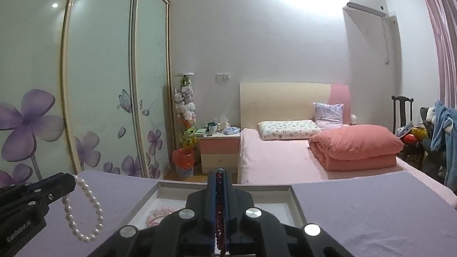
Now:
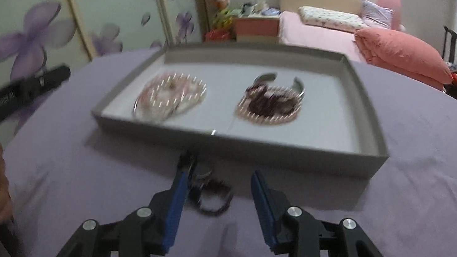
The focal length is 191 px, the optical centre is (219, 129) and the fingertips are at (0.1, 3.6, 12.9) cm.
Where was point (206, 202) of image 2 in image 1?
out of view
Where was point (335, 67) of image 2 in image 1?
[284, 195]
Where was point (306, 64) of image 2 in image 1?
[264, 196]
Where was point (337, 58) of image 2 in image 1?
[285, 189]
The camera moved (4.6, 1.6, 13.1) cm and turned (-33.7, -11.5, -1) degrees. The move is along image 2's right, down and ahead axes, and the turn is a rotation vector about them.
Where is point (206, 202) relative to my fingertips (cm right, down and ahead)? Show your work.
In image 1: out of view, so can't triangulate
Depth ~ 14.4 cm
Right of the camera ~ -1.0 cm
Down from the camera ~ 5.8 cm
From the fingertips = (right, down, depth) - fingertips = (-1.0, 5.8, 14.4) - (0.1, 3.6, 12.9) = (-1.1, 2.2, 1.5) cm
Between the fingers? no
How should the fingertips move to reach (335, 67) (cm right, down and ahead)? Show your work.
In image 1: (284, 195)
Lens distortion: too large to triangulate
Depth ~ 24.8 cm
Right of the camera ~ 18.3 cm
Down from the camera ~ -9.7 cm
From the fingertips = (right, down, depth) - fingertips = (18.3, -9.7, 24.8) - (0.1, 3.6, 12.9) = (18.2, -13.3, 11.9) cm
Between the fingers? no
